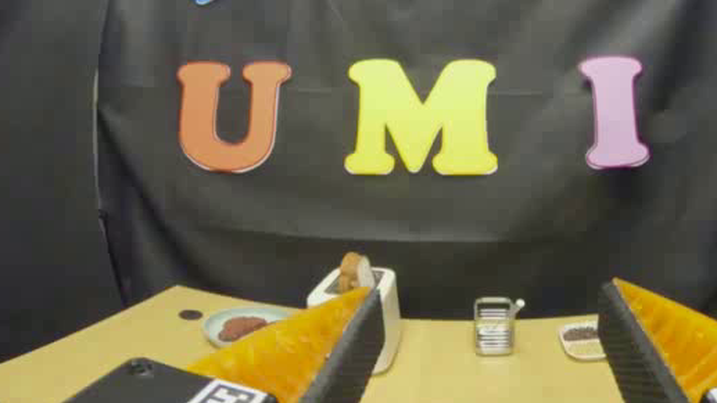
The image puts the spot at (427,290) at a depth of 1056 millimeters.
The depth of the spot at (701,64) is 845 millimeters.
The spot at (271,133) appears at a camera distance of 1132 millimeters.
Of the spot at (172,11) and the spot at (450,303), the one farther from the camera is the spot at (172,11).
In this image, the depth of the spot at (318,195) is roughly 1106 millimeters.
